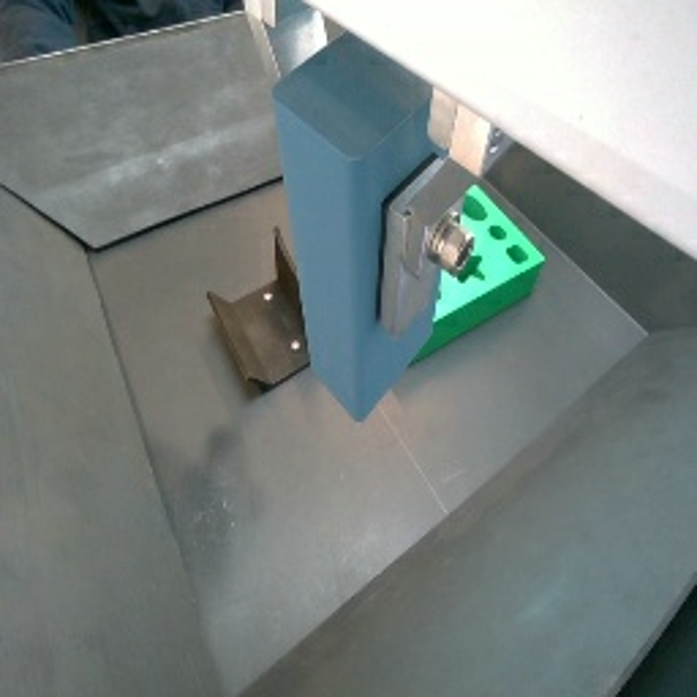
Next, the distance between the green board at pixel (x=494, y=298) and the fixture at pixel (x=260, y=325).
12.3 inches
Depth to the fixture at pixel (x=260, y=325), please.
21.8 inches
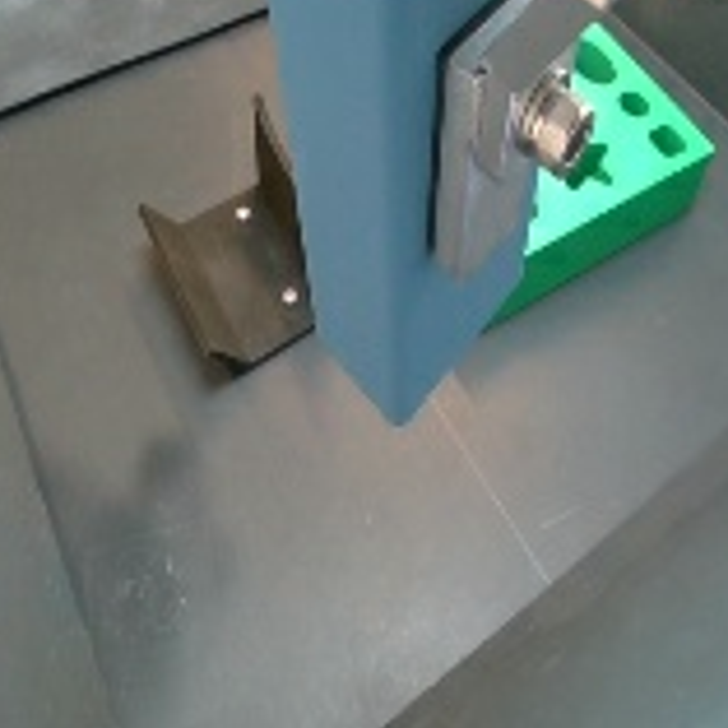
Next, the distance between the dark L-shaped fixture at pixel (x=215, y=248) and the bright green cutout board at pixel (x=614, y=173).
12.4 inches
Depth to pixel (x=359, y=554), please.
18.0 inches
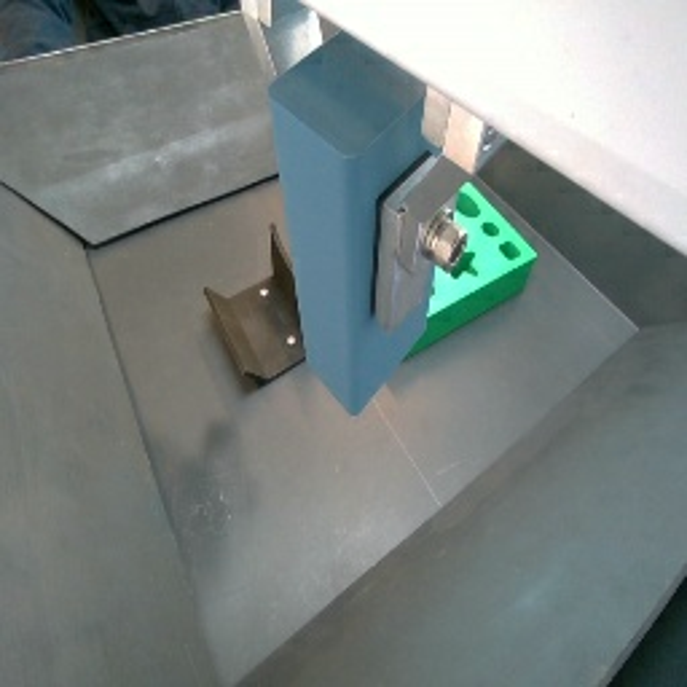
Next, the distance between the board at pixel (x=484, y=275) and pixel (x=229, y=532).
15.6 inches
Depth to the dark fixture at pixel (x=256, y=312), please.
22.1 inches
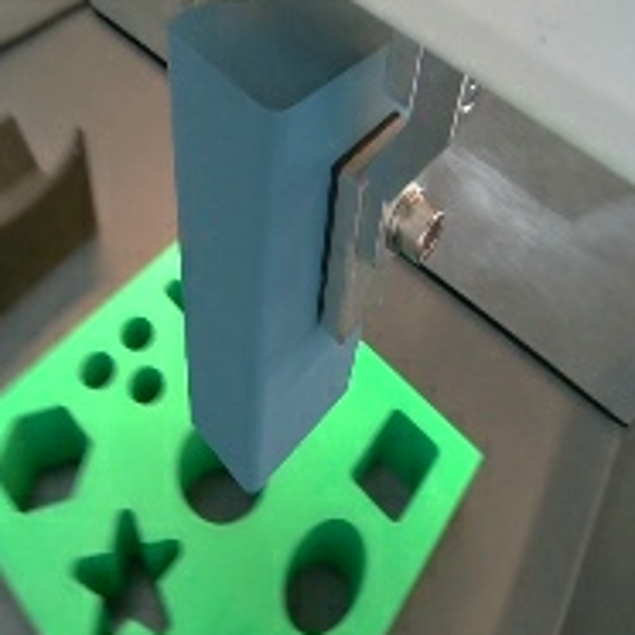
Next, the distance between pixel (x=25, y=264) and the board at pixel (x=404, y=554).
12.2 inches
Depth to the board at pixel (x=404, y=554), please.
11.6 inches
